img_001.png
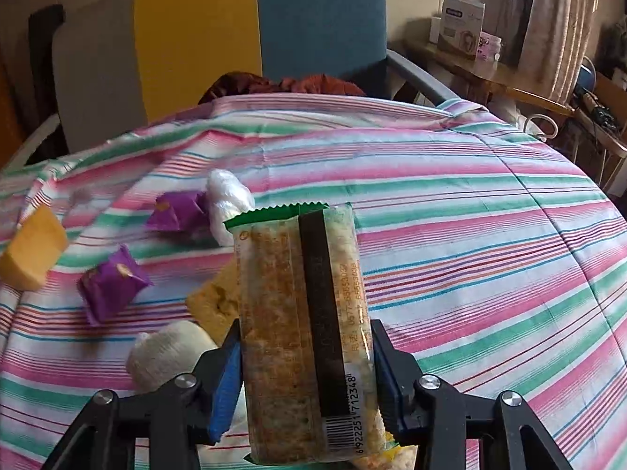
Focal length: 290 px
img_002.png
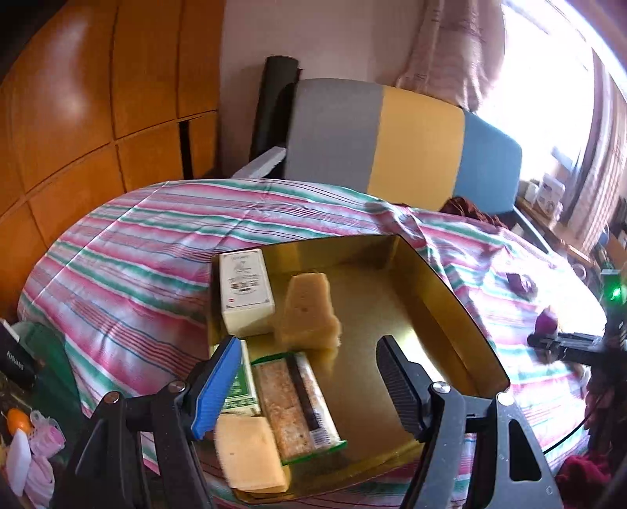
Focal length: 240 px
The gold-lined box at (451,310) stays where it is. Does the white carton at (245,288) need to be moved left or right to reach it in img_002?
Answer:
right
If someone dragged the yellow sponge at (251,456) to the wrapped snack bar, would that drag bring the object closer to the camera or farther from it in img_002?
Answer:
farther
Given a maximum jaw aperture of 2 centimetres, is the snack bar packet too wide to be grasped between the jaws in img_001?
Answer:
yep
